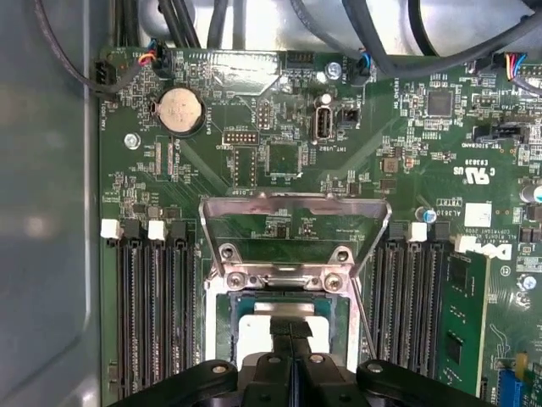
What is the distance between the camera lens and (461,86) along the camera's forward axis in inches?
6.34

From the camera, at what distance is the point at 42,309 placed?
0.13m

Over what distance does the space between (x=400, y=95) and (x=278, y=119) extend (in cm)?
6.0

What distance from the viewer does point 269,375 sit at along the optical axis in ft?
0.33

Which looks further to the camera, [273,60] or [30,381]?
[273,60]

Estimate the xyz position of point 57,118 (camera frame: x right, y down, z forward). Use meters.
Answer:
(-0.087, -0.036, 0.134)

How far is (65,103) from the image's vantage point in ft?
0.46

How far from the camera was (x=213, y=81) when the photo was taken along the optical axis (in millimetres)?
160

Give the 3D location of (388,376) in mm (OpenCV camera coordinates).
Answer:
(36, 51, 101)

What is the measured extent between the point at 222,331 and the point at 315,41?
154mm

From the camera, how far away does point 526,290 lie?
6.60 inches

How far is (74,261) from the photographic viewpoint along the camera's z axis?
0.15m

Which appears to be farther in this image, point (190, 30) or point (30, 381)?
point (190, 30)

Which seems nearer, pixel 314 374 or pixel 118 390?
pixel 314 374

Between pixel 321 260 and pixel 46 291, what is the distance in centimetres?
11.9

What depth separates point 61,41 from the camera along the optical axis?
13.4cm

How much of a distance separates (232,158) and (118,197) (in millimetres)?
59

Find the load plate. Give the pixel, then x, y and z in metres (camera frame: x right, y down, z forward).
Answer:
(297, 225), at (0.013, 0.009, 0.164)

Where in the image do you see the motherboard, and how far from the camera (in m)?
(279, 162), 0.163 m
